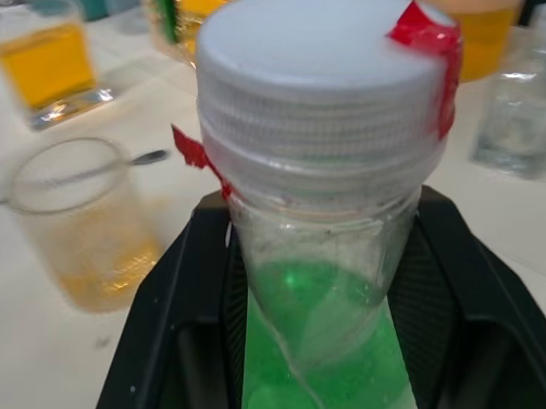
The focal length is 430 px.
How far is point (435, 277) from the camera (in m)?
0.062
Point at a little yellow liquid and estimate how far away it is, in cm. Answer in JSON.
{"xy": [46, 64], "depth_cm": 41.9}
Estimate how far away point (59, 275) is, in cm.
25.8
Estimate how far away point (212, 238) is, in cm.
6.5
